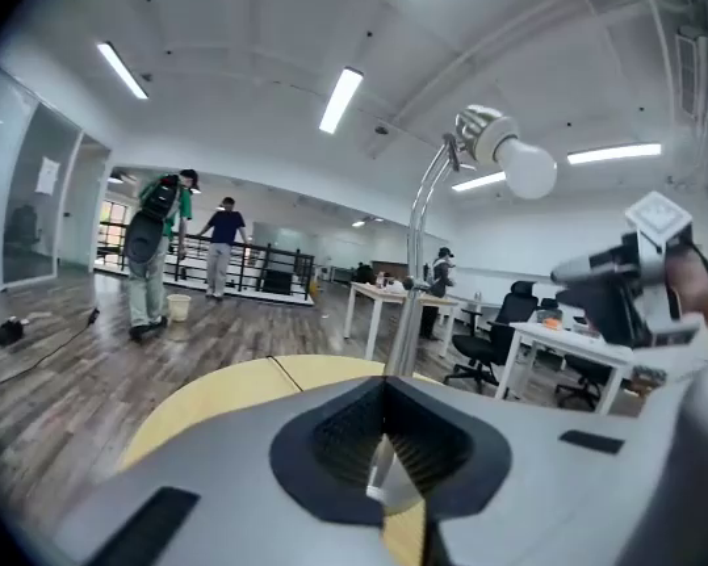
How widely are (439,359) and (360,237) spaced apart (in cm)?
480.2

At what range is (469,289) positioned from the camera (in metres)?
4.332

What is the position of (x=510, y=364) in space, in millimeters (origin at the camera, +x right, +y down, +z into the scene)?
(1187, 649, 1196)

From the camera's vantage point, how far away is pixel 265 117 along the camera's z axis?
10.156 feet

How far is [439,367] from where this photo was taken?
209.4cm

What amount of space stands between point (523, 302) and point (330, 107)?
3137 mm

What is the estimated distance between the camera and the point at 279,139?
130.33 inches

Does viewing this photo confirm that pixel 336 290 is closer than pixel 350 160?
No

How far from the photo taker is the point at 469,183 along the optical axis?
113.81 inches

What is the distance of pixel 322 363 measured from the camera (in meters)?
0.502

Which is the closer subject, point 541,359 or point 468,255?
point 541,359

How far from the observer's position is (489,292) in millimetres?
3843

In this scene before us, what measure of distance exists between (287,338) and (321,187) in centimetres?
295.9

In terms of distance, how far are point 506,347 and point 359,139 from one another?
4284 mm

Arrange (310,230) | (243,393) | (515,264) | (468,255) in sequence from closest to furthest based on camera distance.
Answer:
(243,393) → (515,264) → (468,255) → (310,230)

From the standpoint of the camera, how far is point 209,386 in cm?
31.9

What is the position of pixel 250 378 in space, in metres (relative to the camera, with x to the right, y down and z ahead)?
(-0.221, 0.200, 0.380)

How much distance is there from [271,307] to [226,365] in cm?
190.8

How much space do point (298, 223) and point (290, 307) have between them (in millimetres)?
3141

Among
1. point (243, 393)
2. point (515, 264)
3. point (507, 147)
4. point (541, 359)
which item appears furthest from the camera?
point (515, 264)

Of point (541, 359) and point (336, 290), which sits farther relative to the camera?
point (336, 290)

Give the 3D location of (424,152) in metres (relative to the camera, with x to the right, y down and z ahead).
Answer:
(1.335, -2.583, 3.317)

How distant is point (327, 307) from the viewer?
4.123 metres
